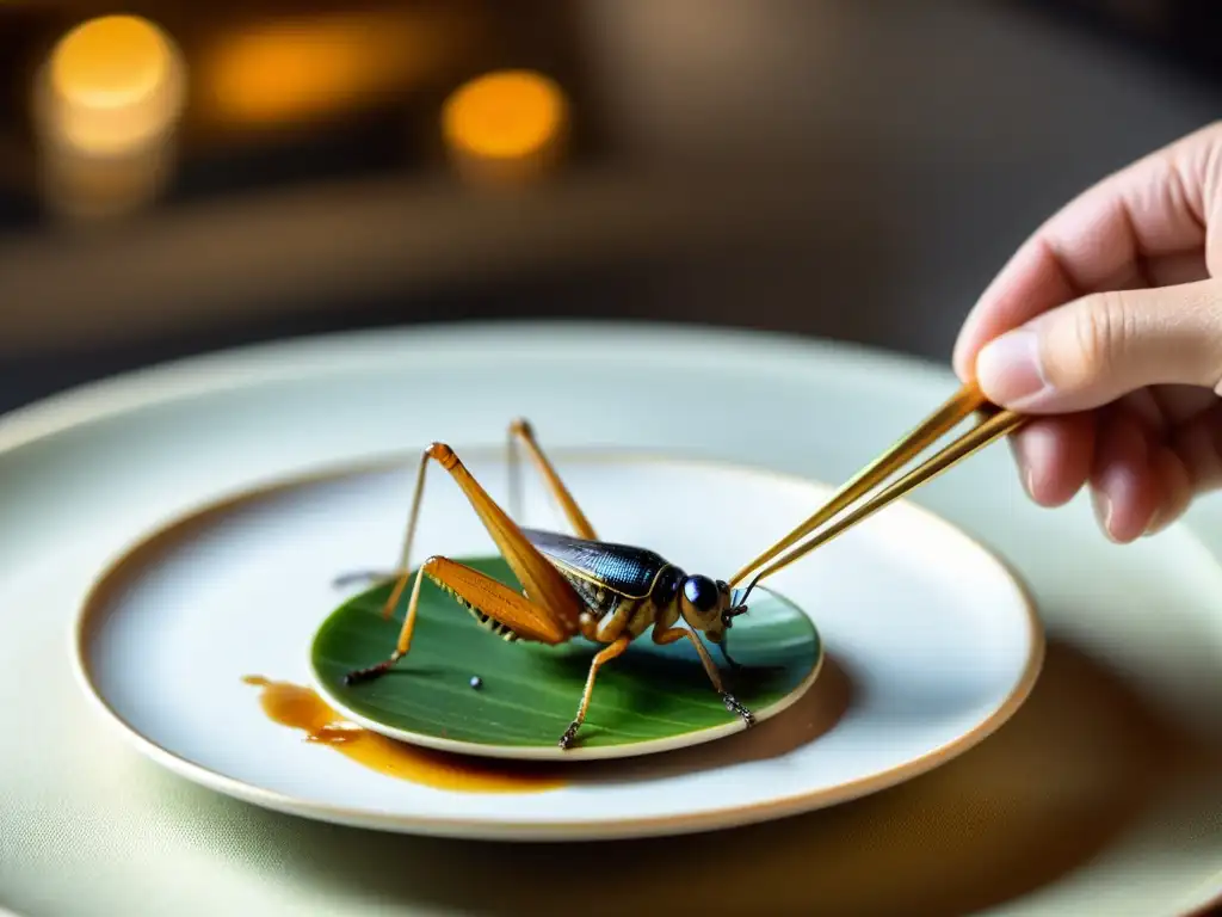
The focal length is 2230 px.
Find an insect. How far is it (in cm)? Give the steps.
Pixel: (566, 584)
Edge pixels: (405, 537), (727, 628)
Span in pixels = √((727 - 405)² + (628 - 537)²) = 335 px
Actual span ≈ 6.5 cm
Depth = focal length × actual span / span in pixels = 2230 × 6.5 / 335 = 43.3 cm
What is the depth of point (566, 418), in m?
0.576
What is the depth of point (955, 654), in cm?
43.7
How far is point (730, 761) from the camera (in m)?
0.402
